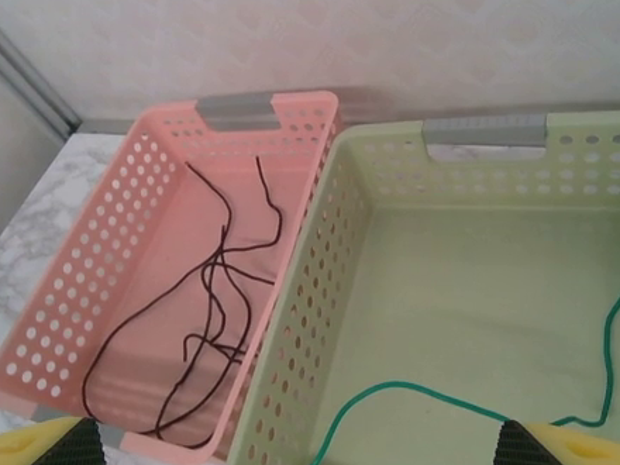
Query: Is the green basket at pixel column 486, row 131 found on the right side of the jaws from the camera's view? (Use "null" if it's out of view.)
Result: yes
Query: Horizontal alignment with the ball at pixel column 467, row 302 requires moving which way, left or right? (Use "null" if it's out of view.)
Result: null
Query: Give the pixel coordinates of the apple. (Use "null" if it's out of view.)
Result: null
